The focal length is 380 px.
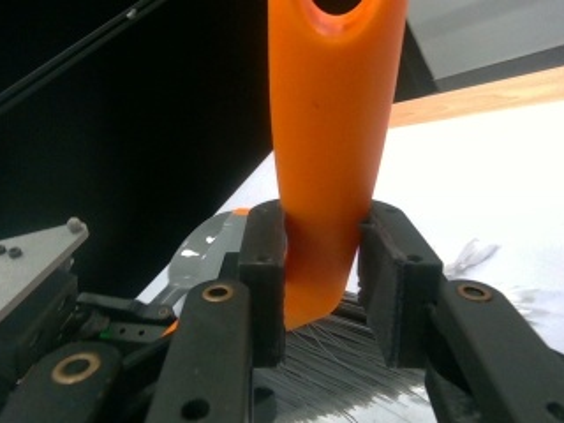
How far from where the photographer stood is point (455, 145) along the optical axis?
1.210 ft

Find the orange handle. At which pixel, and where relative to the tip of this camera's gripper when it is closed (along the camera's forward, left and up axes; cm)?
(330,133), offset (-3.0, 0.0, 2.5)

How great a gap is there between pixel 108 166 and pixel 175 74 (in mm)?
235

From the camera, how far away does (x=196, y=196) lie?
832mm

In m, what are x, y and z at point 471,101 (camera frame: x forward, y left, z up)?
(0.444, -0.223, 0.129)

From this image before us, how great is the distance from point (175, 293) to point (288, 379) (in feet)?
0.697

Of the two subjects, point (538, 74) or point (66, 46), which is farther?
point (66, 46)

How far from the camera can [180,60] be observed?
0.802 m

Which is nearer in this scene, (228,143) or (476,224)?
(476,224)

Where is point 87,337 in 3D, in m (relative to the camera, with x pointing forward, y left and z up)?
(0.193, 0.098, -0.063)

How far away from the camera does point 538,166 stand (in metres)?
0.284

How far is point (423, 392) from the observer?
8.40 inches

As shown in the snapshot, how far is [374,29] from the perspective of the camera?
0.073m

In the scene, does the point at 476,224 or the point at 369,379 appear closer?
the point at 369,379

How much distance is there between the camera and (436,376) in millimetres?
72

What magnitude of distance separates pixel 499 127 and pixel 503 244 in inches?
5.69

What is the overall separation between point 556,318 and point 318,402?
151 millimetres

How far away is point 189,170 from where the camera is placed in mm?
823
